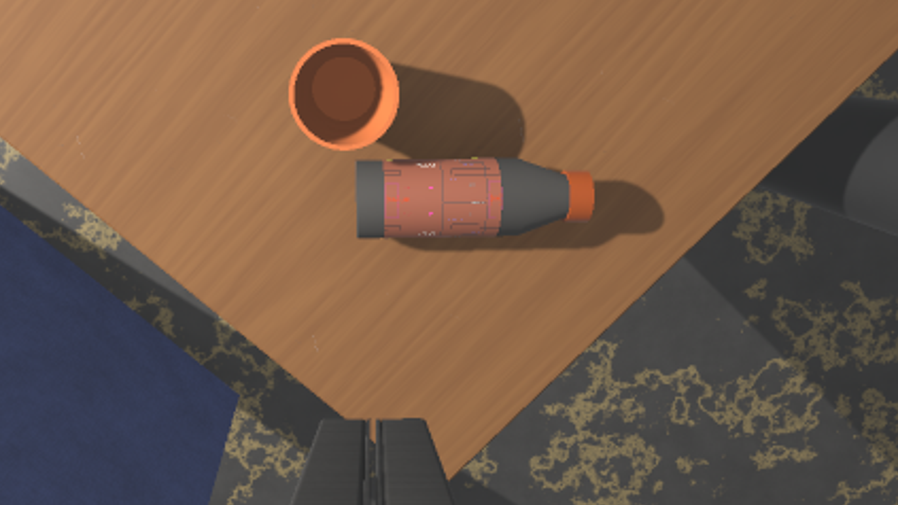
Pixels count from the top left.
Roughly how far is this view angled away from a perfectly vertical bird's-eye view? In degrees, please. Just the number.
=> 17
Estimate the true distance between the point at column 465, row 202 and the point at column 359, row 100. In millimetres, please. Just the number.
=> 88
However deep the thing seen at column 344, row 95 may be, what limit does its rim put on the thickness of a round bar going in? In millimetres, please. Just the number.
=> 52
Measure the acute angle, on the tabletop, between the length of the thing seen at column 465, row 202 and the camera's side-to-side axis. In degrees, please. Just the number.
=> 1
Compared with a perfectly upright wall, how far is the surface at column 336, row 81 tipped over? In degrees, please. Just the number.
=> 90
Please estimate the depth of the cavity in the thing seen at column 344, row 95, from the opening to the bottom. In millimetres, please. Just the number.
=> 51
